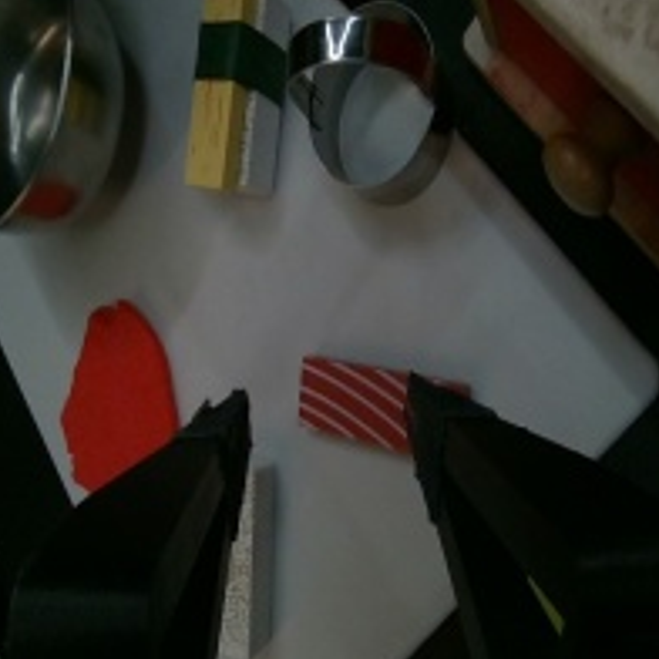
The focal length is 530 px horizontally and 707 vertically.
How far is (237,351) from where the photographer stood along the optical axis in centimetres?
27.2

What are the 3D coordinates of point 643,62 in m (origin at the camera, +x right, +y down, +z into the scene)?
(0.062, -0.039, 0.107)

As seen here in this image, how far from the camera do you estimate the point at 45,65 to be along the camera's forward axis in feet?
1.08

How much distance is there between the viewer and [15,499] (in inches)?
13.79

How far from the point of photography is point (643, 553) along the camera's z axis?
0.07 meters

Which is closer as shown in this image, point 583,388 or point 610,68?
point 610,68

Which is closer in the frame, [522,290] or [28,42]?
[522,290]

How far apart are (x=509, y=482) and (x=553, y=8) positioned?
7.7cm

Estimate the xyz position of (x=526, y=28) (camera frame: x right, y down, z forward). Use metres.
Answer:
(0.059, -0.068, 0.164)

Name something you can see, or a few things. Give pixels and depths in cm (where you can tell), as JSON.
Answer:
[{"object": "metal ring", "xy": [378, 85]}, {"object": "bowl", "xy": [11, 79], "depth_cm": 32.8}, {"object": "flat red disc", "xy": [112, 388], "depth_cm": 30.2}]

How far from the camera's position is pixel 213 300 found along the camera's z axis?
0.28 metres

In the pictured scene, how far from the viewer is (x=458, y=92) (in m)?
0.23

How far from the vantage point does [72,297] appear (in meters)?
0.33

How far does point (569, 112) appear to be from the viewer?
185 mm

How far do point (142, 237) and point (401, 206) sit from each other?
15.7 cm

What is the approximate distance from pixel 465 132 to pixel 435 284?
0.05 metres

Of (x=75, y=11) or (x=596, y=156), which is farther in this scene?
(x=75, y=11)

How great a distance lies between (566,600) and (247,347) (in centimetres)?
21.0
